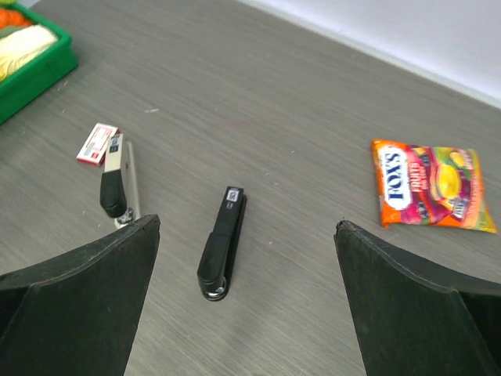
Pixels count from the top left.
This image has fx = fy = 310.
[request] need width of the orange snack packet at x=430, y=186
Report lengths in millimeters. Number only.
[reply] 142
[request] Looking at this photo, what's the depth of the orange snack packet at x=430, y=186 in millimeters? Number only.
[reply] 419
